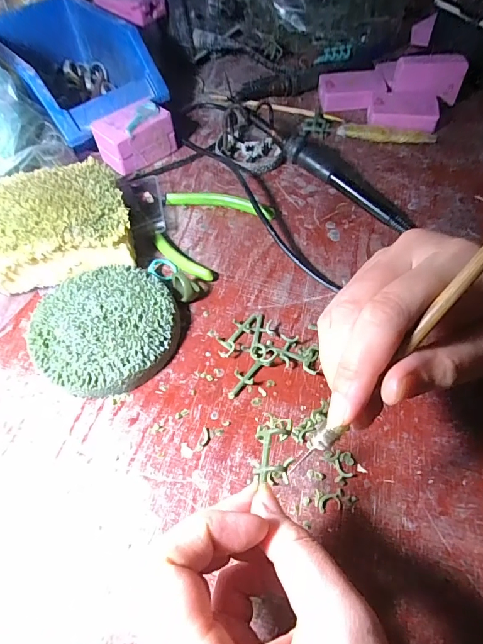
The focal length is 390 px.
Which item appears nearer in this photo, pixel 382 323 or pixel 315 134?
pixel 382 323

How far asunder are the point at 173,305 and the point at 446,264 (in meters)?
0.190

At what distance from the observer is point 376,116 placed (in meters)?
0.420

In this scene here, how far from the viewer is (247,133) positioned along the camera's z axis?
42.8cm

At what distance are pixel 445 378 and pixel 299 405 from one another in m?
0.119

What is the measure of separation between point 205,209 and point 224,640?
330 millimetres

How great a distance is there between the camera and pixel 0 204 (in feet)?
1.061

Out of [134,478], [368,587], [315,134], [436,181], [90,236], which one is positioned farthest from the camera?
[315,134]

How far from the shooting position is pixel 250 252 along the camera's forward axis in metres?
0.342

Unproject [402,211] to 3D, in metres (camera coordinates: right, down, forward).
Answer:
(0.146, -0.097, 0.359)

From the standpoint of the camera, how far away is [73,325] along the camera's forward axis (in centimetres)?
27.6

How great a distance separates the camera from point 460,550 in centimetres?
20.4

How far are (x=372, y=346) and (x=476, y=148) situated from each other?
372 mm

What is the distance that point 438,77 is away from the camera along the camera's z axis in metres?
0.430

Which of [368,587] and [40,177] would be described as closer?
[368,587]

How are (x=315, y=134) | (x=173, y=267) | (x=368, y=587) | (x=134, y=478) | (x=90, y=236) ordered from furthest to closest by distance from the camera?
(x=315, y=134) > (x=173, y=267) > (x=90, y=236) > (x=134, y=478) > (x=368, y=587)

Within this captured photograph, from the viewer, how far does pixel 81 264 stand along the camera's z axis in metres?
0.316

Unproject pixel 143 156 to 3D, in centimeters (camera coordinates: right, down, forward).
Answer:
(-9.7, -16.0, 40.5)

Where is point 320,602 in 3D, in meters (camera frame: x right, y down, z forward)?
(0.027, 0.097, 0.126)

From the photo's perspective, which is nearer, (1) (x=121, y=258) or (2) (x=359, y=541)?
(2) (x=359, y=541)

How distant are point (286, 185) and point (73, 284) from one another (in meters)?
0.221

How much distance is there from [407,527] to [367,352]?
0.432 feet

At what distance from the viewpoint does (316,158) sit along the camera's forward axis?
357mm
